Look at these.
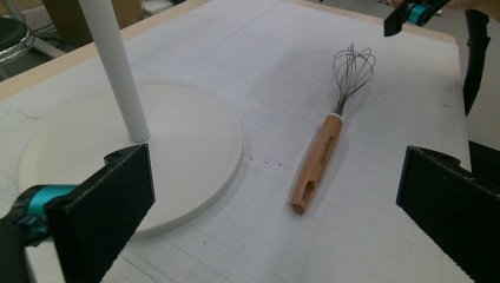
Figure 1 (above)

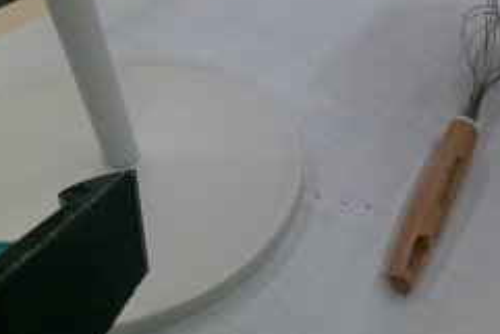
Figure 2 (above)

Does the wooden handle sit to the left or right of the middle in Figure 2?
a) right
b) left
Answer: a
